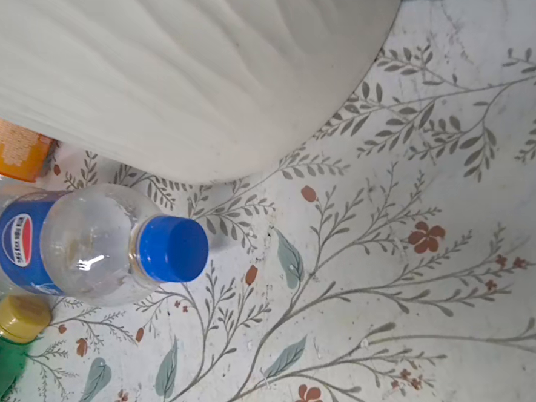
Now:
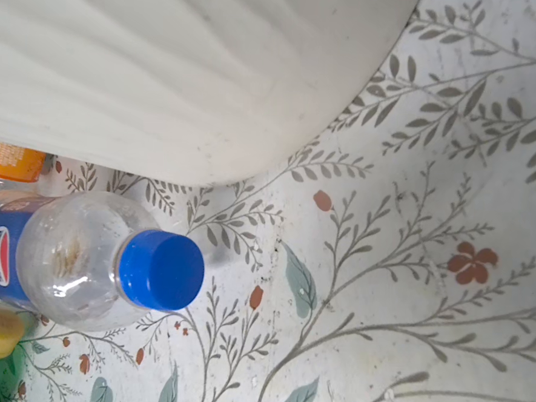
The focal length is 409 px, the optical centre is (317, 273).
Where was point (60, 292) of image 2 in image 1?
[85, 266]
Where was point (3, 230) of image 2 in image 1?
[25, 216]
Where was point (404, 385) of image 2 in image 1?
[376, 334]
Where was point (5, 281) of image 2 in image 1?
[26, 262]
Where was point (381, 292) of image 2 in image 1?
[357, 263]
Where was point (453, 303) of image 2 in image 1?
[412, 268]
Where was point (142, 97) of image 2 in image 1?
[180, 100]
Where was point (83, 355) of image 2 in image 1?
[81, 339]
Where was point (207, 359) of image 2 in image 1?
[206, 331]
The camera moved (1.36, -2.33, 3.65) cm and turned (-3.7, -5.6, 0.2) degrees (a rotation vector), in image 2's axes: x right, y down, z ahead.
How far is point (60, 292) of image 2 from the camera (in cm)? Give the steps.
In image 1: (85, 266)
Lens distortion: small
Without the rotation = (85, 266) rotated by (3.7, 5.6, -0.2) degrees = (135, 241)
Shift in x = 135 - 60 = 75 px
Pixels from centre = 135 - 317 = -182 px
Depth = (focal length * move right - pixels from centre * move ahead) / shift = (409 * 1.36 - (-182) * 3.65) / 75 = (556.24 - (-664.3)) / 75 = 1220.54 / 75 = 16.3 cm
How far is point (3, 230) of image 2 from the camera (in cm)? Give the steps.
In image 1: (25, 216)
Lens distortion: small
Without the rotation = (25, 216) rotated by (3.7, 5.6, -0.2) degrees = (79, 194)
Shift in x = 79 - 3 = 76 px
Pixels from centre = 79 - 317 = -238 px
Depth = (focal length * move right - pixels from centre * move ahead) / shift = (409 * 1.36 - (-238) * 3.65) / 76 = (556.24 - (-868.7)) / 76 = 1424.94 / 76 = 18.7 cm
